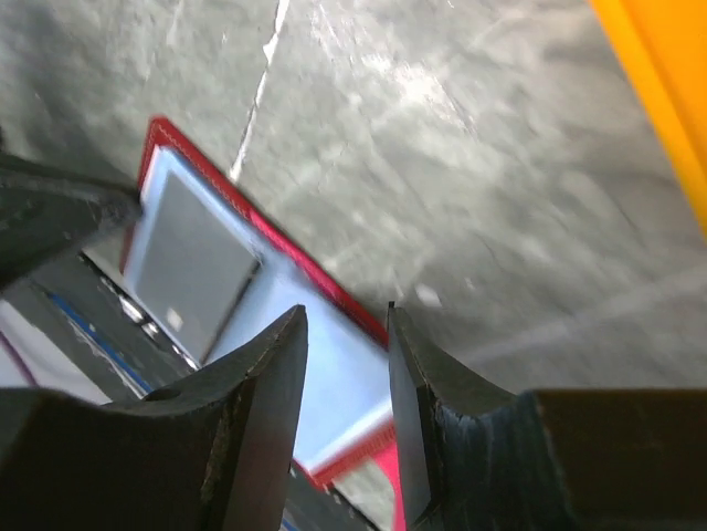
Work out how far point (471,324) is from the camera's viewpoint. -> 14cm
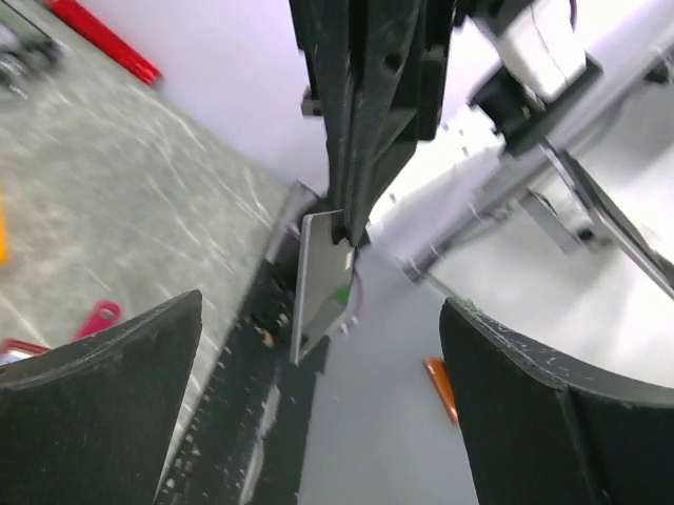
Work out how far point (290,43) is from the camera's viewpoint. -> 66cm
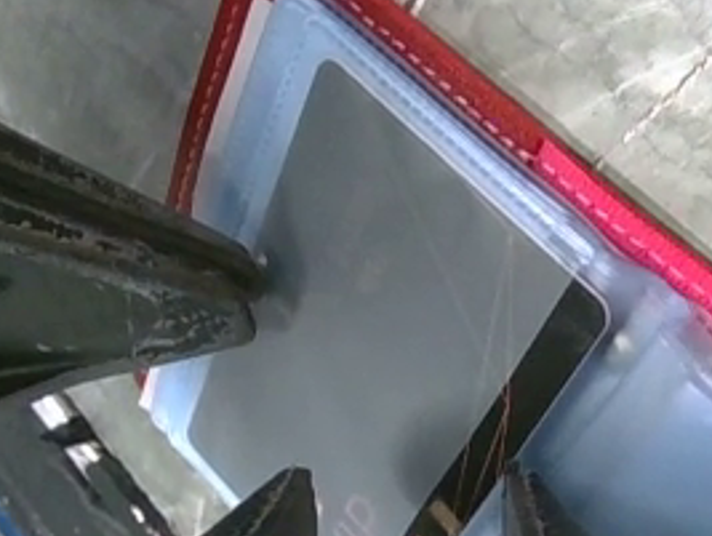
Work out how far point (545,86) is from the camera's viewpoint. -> 13cm
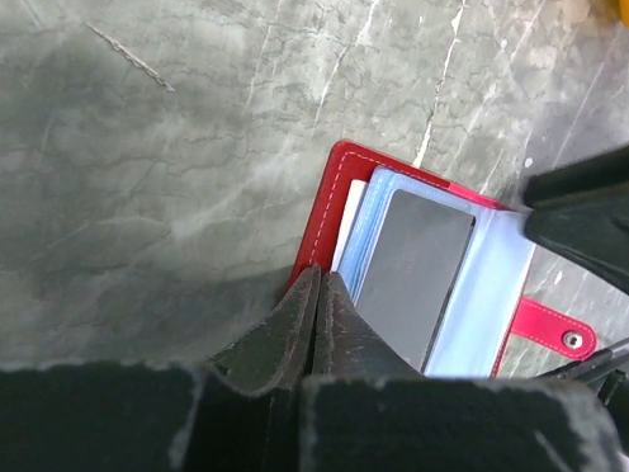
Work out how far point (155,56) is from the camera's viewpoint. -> 11cm
